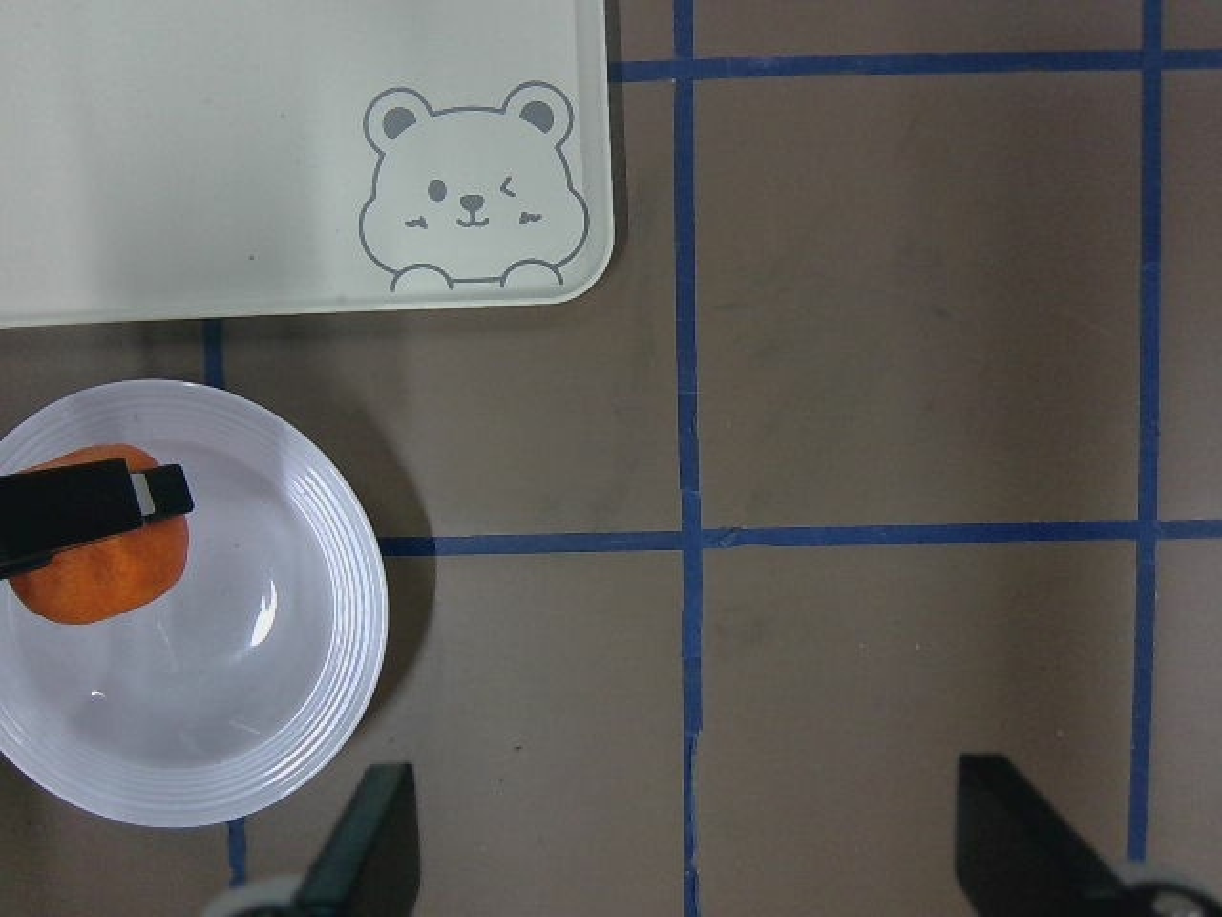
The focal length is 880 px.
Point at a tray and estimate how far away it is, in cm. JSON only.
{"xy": [273, 157], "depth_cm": 44.7}
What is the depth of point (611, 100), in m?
0.45
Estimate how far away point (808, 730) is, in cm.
47.0
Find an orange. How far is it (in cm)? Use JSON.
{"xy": [100, 581], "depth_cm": 33.9}
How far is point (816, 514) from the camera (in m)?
0.46
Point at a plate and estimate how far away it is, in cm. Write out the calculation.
Pixel: (184, 711)
Endpoints: (193, 384), (193, 824)
Size in pixels = 824 - 384 = 440 px
Real size ~ 22.4 cm
Depth = focal length * real size / size in pixels = 880 * 22.4 / 440 = 44.8 cm
